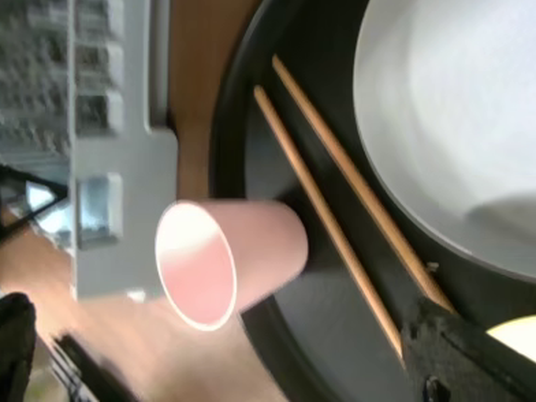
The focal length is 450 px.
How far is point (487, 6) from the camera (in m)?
0.22
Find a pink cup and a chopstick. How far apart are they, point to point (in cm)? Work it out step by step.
Pink cup: at (230, 242), depth: about 25.4 cm
Chopstick: at (428, 286), depth: about 24.8 cm
Offset in the image plane: about 11.3 cm
Depth offset = 25.4 - 24.8 = 0.6 cm
Straight-line distance = sqrt(offset in the image plane^2 + depth offset^2) = sqrt(11.3^2 + 0.6^2) = 11.3 cm
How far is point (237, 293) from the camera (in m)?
0.25
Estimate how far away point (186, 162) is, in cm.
41.5
